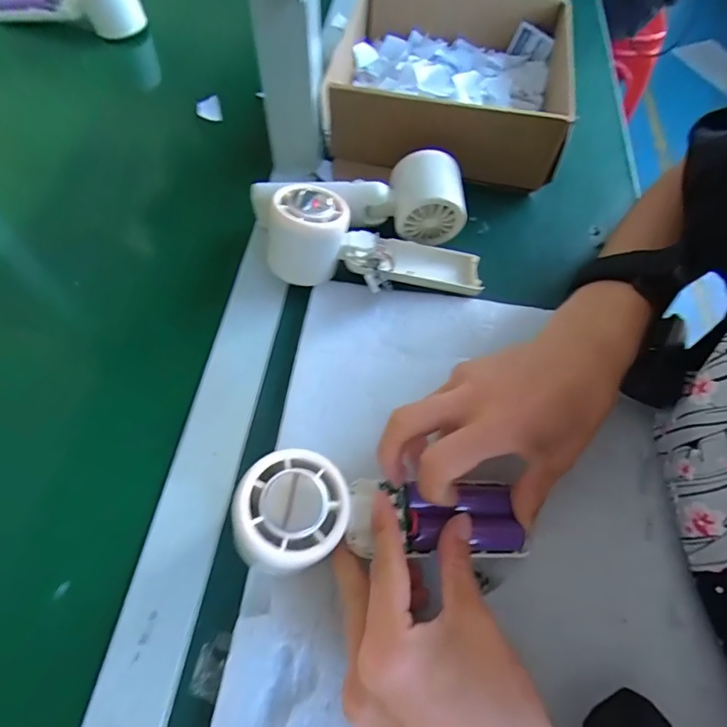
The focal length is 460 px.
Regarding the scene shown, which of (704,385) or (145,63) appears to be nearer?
(704,385)

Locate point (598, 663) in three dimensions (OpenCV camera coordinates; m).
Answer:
(0.132, 0.168, 0.257)

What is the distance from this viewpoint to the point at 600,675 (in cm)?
25.4

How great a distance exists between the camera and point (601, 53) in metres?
0.649

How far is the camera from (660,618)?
0.257m

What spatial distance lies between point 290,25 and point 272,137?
3.89 inches

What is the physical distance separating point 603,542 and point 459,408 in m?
0.129

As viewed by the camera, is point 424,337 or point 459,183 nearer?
point 424,337

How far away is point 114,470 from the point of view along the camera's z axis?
649 millimetres

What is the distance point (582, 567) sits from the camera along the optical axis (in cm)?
27.0

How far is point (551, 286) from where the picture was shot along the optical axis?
1.333 ft

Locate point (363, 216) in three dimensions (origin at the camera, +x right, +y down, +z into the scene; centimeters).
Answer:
(0.0, -12.1, 37.8)

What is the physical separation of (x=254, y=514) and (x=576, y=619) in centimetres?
19.6

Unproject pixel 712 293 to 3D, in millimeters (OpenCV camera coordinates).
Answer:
(234, -47, 307)

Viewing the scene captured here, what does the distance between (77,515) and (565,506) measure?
0.595 m

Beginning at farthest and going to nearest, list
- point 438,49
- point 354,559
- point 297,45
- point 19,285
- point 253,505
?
point 19,285 > point 438,49 > point 297,45 > point 354,559 > point 253,505

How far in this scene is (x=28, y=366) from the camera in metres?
0.625

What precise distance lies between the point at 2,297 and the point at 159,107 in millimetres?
331

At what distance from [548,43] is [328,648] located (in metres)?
0.561

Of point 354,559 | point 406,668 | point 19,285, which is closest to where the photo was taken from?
point 406,668

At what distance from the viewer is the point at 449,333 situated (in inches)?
13.32

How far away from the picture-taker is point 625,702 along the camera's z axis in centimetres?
21.5

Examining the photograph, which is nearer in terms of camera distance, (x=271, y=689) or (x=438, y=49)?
(x=271, y=689)
